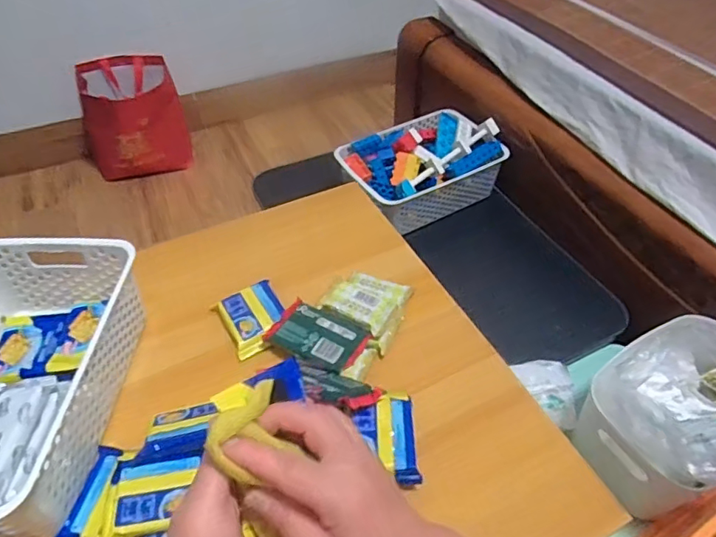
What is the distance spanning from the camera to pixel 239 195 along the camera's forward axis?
1660mm

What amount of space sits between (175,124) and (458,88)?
92.3 cm

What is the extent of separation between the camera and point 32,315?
2.205 ft

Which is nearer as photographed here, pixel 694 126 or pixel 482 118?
pixel 694 126

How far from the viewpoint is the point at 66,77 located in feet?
5.471

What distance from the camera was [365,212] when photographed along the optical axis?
2.623 feet

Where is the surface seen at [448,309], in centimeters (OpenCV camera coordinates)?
(12.0, 5.4, 69.5)

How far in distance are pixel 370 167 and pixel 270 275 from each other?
353 millimetres

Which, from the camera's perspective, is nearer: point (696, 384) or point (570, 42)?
point (696, 384)

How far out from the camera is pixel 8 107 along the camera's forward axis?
159.6cm

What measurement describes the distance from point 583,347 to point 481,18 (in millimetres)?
726

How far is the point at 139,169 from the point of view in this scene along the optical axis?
64.96 inches

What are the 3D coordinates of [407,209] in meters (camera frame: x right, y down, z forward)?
(0.095, -0.113, 0.996)

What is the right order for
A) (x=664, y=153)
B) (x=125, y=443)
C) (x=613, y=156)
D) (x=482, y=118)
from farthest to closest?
(x=482, y=118), (x=613, y=156), (x=664, y=153), (x=125, y=443)

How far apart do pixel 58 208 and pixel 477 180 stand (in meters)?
1.267

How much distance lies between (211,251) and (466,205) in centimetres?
55.9

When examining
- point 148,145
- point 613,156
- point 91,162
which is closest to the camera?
point 613,156

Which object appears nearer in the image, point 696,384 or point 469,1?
point 696,384

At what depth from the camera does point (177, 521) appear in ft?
1.066

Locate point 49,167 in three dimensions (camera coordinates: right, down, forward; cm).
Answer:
(-102.8, -33.7, 176.3)

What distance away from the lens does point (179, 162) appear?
168.4 centimetres

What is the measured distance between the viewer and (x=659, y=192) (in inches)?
33.45

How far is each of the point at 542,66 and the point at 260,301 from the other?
71.9 centimetres
